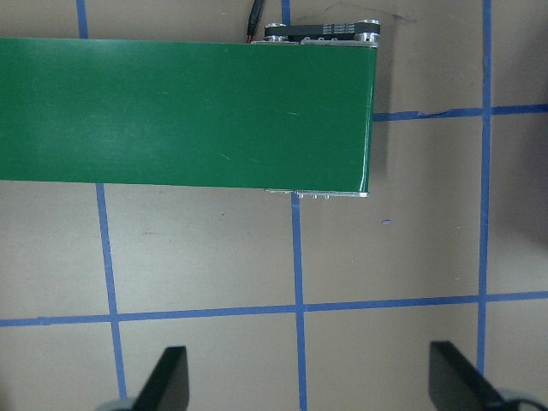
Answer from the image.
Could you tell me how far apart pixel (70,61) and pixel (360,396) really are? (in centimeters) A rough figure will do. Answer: around 54 cm
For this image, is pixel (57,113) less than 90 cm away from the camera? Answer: yep
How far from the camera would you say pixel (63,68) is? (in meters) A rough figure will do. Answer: around 0.41 m
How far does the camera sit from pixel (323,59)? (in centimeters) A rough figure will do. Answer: around 41 cm
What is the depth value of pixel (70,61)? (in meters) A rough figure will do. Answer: around 0.41 m
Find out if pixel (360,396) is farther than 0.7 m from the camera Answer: nope
